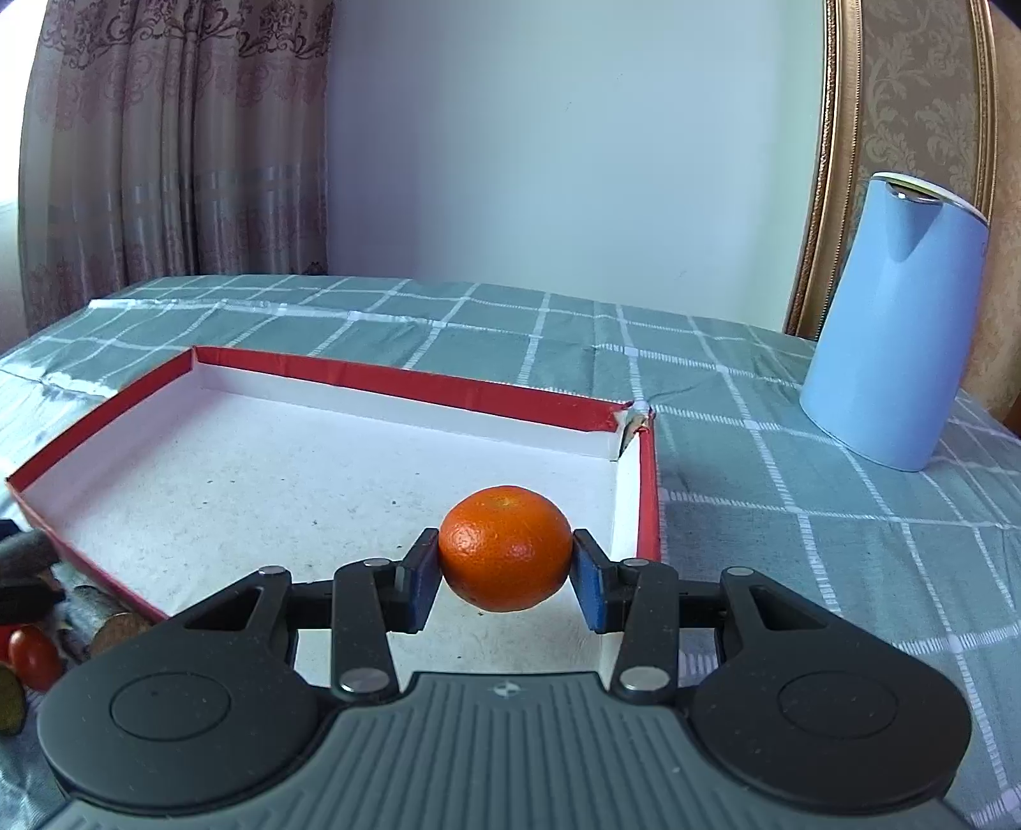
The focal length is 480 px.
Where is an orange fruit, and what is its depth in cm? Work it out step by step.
Position in the image: (505, 543)
Opposite edges: (440, 553), (571, 543)
Size in the image = √((571 − 440)² + (553 − 543)²) = 131 px
Physical size ≈ 3.5 cm
Distance = focal length × physical size ÷ size in the image = 480 × 3.5 ÷ 131 = 12.8 cm
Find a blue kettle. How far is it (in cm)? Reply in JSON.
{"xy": [891, 352], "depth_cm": 27.5}
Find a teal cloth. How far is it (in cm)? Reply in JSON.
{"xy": [707, 384], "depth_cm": 38.2}
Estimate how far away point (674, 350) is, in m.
0.447
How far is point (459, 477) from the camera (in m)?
0.249
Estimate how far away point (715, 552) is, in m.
0.214
